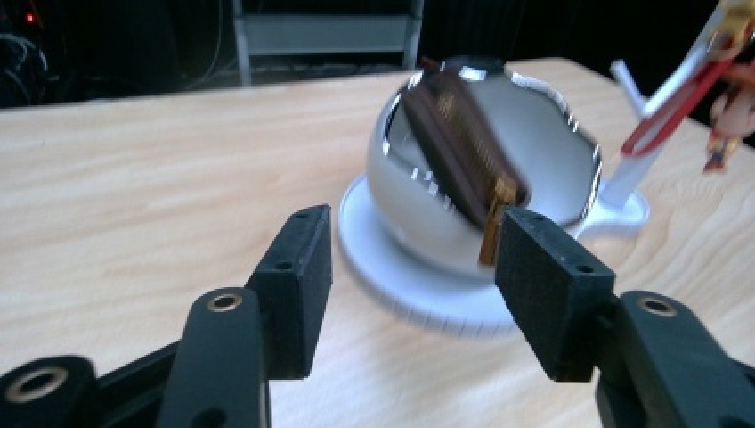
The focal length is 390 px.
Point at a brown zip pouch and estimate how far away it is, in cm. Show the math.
Position in the image: (478, 179)
Edges: (439, 181), (499, 148)
Span in pixels = √((499 - 439)² + (181 - 148)²) = 68 px
Real span ≈ 3.1 cm
Distance from the camera = focal length · real span / span in pixels = 390 · 3.1 / 68 = 17.8 cm
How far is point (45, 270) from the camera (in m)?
0.23
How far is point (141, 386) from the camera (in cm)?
6.1
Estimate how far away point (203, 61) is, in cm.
169.0
